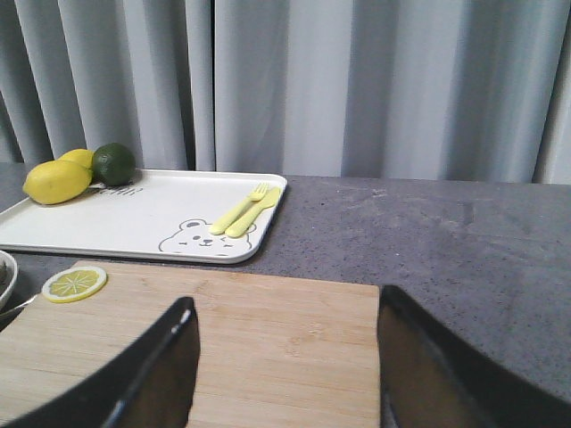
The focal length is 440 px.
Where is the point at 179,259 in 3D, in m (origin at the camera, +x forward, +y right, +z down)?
(0.505, -0.118, 0.063)

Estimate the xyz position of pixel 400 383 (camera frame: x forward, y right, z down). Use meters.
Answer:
(0.097, 0.026, 0.039)

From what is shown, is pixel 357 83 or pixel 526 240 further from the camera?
pixel 357 83

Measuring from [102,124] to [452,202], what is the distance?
61.5 cm

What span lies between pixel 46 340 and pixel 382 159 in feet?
1.87

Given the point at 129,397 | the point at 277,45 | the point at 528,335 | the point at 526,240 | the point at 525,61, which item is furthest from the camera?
the point at 277,45

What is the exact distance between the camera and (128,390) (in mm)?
72

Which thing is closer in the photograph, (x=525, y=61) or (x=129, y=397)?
(x=129, y=397)

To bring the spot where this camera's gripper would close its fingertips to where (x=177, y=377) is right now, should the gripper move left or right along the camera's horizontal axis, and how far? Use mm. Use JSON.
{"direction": "left", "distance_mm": 25}

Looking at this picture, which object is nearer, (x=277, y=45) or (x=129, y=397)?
(x=129, y=397)

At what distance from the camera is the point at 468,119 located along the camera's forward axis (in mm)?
703

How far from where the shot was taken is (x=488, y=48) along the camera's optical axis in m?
0.66

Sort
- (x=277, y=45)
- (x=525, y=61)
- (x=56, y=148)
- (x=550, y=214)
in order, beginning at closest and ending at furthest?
(x=550, y=214), (x=525, y=61), (x=277, y=45), (x=56, y=148)

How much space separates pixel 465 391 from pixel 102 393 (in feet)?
0.19

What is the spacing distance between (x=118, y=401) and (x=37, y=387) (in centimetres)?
32.0

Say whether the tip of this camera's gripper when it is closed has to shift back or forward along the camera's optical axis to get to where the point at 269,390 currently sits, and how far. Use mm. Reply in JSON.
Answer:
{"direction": "forward", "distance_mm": 199}

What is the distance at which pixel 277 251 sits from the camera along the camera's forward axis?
52.6 cm

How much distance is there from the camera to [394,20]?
66.0cm

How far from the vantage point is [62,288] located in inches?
16.83

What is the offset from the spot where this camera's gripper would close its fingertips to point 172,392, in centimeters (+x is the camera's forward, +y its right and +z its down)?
(-2.9, -2.5, 0.6)

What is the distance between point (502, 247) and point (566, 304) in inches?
4.36

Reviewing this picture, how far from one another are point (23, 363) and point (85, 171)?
379 mm

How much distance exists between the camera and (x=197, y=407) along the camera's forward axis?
30.5 cm

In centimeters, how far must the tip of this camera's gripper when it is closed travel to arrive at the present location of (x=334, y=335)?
26.4

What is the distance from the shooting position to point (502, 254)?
20.00 inches

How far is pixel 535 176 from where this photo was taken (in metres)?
0.70

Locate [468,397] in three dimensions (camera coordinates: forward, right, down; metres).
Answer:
(0.066, 0.028, 0.029)
